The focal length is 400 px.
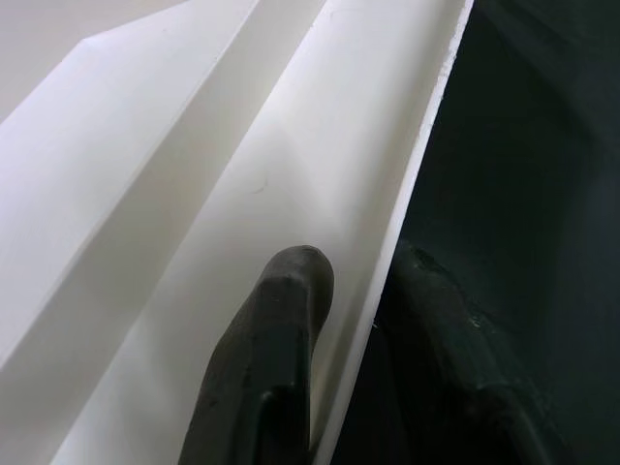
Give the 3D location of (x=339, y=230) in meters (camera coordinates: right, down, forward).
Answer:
(0.009, -0.001, 0.133)

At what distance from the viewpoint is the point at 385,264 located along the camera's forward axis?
7.7 centimetres

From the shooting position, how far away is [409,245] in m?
0.080

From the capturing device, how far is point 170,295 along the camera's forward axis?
0.417 feet

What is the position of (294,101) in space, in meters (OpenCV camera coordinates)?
(-0.008, -0.054, 0.161)

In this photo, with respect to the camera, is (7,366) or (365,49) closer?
(7,366)

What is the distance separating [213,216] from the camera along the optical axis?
0.462 ft

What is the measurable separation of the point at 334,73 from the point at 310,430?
0.470ft

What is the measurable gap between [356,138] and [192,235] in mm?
70

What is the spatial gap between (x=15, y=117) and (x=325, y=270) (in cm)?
20.6

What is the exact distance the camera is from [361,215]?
0.436 feet

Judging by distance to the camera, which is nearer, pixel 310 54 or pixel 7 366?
pixel 7 366

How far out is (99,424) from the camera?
0.111 meters

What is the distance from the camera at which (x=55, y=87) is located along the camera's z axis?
21.3 centimetres

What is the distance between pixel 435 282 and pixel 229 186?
0.312 feet

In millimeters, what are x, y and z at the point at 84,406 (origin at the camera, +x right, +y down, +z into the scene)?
(-66, 50, 113)

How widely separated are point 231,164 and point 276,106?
0.107 ft

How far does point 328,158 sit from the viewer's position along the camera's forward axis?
0.480 feet

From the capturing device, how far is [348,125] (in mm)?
152

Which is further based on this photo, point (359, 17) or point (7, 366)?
point (359, 17)

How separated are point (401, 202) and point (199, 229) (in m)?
0.079
